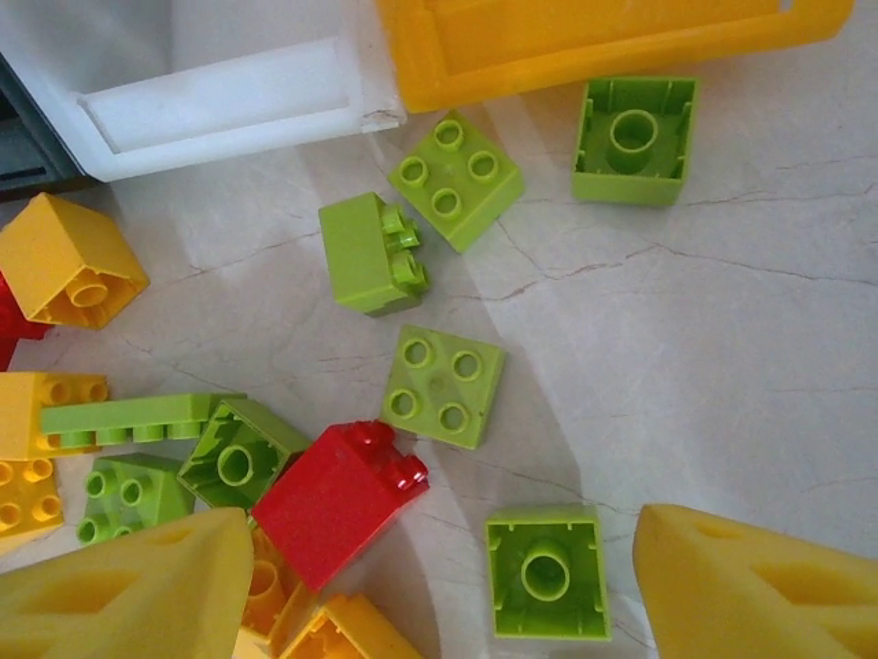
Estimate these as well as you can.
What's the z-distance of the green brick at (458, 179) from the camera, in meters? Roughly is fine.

It's roughly 0.17m from the lens.

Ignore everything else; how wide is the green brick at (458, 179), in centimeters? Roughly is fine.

Approximately 3cm.

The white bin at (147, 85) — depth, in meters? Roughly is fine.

Roughly 0.17m.

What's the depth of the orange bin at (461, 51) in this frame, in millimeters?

About 152mm.

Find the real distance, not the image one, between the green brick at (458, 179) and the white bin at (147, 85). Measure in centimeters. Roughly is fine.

approx 11cm

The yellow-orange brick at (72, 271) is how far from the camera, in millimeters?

About 192mm from the camera.

